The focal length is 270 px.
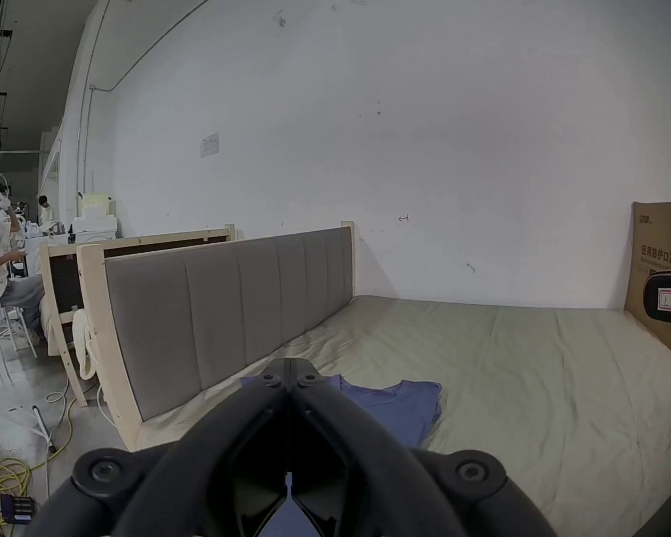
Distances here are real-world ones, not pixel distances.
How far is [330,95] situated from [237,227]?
1.066m

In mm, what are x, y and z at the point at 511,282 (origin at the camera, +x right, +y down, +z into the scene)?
(832, 80, 1101)

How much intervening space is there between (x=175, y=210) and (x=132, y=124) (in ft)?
5.295

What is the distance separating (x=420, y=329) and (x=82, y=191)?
14.457 feet

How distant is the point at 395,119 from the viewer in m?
1.185

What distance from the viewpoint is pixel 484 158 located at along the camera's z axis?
105.3cm

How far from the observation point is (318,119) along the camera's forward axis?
1.353 meters

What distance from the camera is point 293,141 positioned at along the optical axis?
144.6 cm

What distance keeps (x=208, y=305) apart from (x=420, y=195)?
3.463 feet

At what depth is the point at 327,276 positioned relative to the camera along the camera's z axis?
1.106 metres

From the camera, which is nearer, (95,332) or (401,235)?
(95,332)

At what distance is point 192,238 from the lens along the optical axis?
138.6cm

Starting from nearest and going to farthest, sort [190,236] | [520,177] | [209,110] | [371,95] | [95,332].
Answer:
[95,332] < [520,177] < [371,95] < [190,236] < [209,110]

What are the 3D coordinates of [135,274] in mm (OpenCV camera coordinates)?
(-364, 19, 396)

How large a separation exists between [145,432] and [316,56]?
6.092 feet

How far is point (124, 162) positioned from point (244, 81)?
2233mm

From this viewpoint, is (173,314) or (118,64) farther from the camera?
(118,64)

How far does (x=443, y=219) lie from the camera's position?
3.932ft

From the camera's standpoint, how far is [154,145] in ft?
6.838

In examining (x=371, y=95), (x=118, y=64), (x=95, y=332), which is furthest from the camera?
(x=118, y=64)

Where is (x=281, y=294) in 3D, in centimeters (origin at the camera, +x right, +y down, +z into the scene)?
(-16.6, 8.3, 81.7)

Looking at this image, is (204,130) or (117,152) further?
(117,152)

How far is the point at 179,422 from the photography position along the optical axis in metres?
0.430
